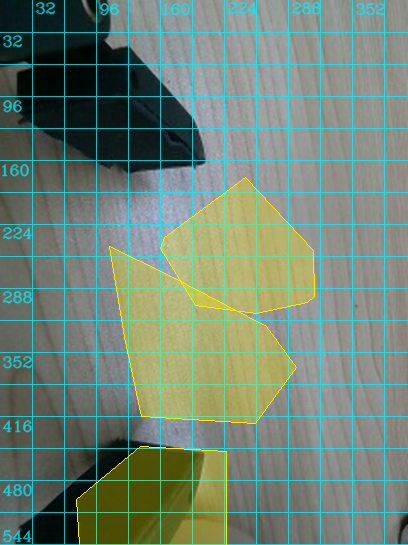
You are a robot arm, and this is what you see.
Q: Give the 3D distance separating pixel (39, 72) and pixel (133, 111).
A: 1.8 centimetres
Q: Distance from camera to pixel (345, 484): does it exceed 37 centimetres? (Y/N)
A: N
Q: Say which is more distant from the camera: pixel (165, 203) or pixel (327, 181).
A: pixel (327, 181)
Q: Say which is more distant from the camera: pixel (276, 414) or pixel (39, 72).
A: pixel (276, 414)
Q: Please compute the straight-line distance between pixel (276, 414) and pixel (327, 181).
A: 8.8 centimetres
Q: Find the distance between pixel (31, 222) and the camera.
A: 9.1 centimetres
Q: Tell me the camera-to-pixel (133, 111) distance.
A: 6.5 centimetres
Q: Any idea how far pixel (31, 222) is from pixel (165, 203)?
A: 3.7 centimetres
